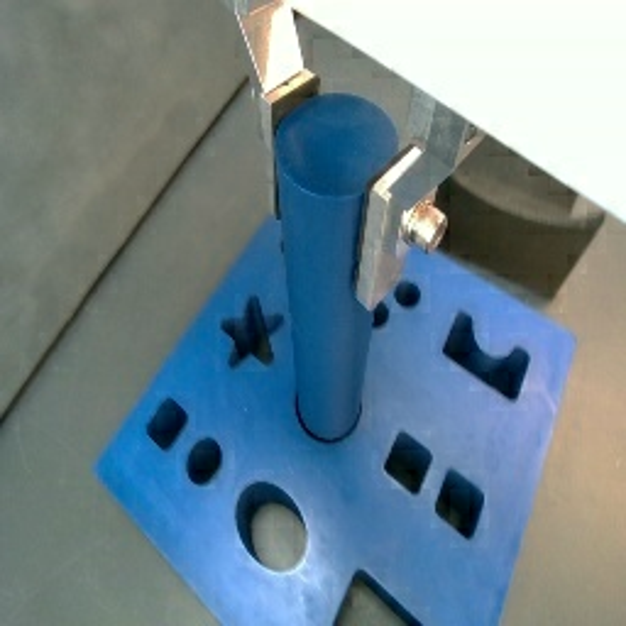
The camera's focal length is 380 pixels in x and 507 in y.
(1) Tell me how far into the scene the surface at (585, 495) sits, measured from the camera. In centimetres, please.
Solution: ~25.8 centimeters
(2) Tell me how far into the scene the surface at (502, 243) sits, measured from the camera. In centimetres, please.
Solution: ~31.2 centimeters
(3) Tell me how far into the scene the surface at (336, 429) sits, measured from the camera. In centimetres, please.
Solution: ~22.4 centimeters
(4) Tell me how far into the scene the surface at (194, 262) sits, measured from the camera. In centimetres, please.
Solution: ~36.0 centimeters
